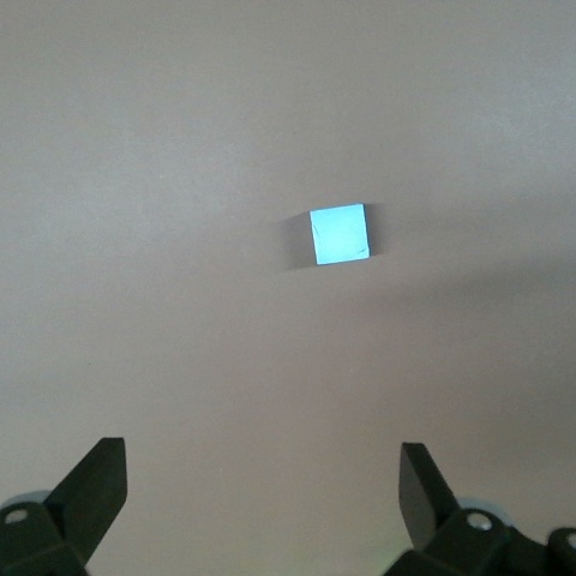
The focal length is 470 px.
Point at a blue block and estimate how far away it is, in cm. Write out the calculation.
Pixel: (341, 240)
Edge pixels: (313, 238), (366, 230)
Span in the image = sqrt((366 - 313)**2 + (238 - 230)**2) = 54 px
Physical span ~ 6.4 cm
Distance = focal length * physical span / span in the image = 470 * 6.4 / 54 = 55.7 cm
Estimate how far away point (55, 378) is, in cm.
63.4
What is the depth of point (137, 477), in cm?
65.8
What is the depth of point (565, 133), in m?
0.552
